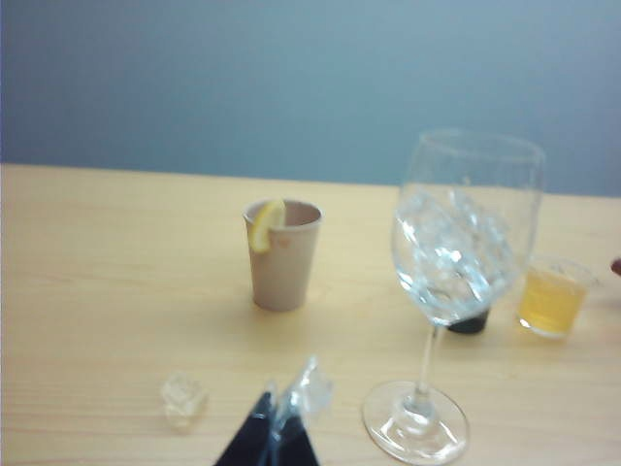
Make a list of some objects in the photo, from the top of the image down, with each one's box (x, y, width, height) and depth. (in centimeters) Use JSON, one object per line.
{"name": "clear wine glass", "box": [362, 129, 182, 336], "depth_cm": 22.8}
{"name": "beige cup", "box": [244, 199, 78, 112], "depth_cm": 40.0}
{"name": "lemon wedge", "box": [248, 199, 37, 54], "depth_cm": 36.9}
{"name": "clear cup", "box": [517, 255, 79, 83], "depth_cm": 40.5}

